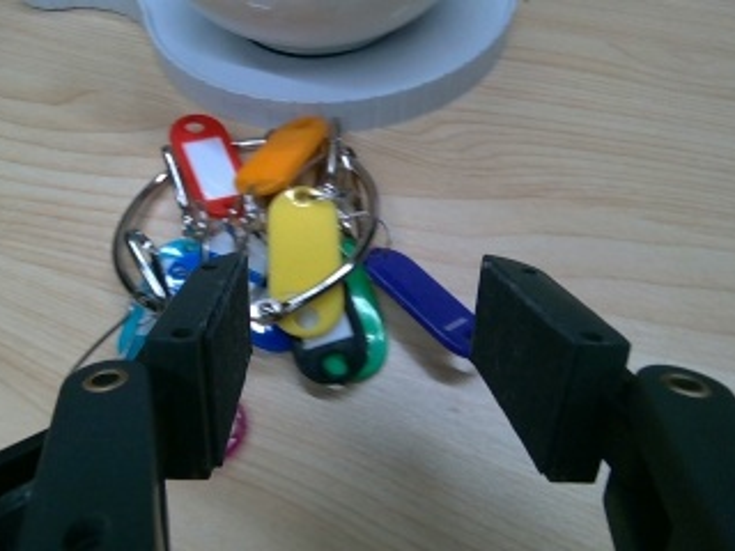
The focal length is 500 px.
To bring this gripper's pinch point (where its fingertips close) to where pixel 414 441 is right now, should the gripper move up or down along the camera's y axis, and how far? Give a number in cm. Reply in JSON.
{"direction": "down", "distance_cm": 3.9}

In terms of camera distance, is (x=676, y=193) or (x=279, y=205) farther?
(x=676, y=193)

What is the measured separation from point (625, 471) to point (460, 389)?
0.074 m

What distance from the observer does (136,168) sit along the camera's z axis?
0.186 m

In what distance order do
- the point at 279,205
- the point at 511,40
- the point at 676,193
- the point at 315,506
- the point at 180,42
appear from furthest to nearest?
the point at 511,40
the point at 180,42
the point at 676,193
the point at 279,205
the point at 315,506

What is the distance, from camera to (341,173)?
0.174 m

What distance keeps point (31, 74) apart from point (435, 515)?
0.806ft

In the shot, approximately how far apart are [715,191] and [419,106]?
10.9 centimetres

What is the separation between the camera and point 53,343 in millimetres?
148

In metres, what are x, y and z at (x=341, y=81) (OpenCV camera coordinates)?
(-0.011, -0.075, 0.192)

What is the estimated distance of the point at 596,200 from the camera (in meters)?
0.182

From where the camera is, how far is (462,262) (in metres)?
0.167

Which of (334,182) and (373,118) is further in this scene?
(373,118)

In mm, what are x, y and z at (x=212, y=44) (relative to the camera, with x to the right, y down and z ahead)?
(-65, -97, 204)

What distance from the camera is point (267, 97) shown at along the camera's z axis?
18.7 cm

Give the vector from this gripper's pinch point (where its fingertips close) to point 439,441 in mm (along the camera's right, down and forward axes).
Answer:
(21, 39, 25)

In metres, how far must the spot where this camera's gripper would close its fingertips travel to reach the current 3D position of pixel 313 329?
0.035

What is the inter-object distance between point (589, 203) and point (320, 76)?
109mm

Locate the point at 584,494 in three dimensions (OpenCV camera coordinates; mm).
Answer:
(55, 56, 133)

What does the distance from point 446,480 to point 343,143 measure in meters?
0.117

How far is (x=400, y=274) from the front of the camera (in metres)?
0.154

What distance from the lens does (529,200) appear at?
18.1 cm

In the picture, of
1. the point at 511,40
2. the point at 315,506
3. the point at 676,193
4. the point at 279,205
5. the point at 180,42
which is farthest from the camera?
the point at 511,40

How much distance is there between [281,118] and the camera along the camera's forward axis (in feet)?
0.628

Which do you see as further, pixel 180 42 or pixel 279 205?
pixel 180 42

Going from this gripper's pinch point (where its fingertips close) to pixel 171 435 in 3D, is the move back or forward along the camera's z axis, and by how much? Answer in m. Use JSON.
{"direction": "back", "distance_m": 0.040}

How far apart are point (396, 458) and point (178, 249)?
0.301 feet
